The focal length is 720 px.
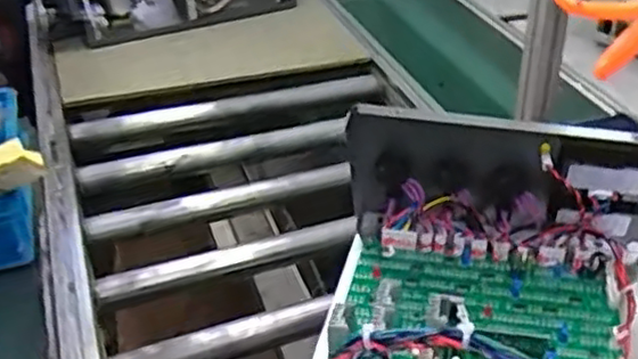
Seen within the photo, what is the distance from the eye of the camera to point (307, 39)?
153.6cm

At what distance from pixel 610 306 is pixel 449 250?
13.8 cm

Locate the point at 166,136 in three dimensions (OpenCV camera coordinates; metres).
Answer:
(-0.260, -0.074, 1.370)

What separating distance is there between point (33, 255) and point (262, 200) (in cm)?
33.5

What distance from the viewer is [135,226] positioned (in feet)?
3.73

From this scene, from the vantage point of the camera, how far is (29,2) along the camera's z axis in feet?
5.27

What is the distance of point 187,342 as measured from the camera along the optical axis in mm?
906

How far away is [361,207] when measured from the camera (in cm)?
65.0

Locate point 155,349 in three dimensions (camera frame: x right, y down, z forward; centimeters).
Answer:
(-18.9, 20.6, 90.1)

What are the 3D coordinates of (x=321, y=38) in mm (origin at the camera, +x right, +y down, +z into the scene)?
(17, -291, 1538)

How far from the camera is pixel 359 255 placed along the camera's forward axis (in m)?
0.60

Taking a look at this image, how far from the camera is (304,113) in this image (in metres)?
1.32

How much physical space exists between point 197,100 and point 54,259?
1.470 ft

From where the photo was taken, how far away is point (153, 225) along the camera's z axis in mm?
1140

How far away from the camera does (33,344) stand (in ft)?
2.87
